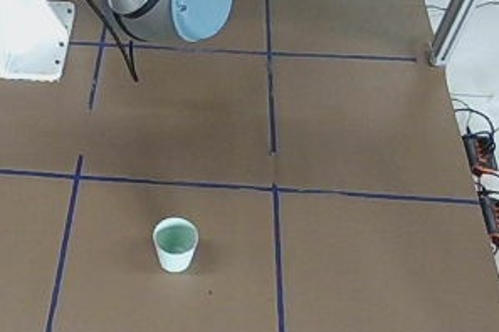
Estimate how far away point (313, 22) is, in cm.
152.2
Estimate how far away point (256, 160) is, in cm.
128.2
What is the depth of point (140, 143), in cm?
130.5
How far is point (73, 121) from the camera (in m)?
1.341
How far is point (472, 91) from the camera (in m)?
1.541
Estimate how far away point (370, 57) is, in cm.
145.7
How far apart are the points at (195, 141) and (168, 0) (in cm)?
54.8
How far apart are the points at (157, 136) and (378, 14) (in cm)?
68.9
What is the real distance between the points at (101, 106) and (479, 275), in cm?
82.2
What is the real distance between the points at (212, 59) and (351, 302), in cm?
66.1
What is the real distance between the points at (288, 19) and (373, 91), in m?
0.298
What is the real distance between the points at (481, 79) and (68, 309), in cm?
119.0
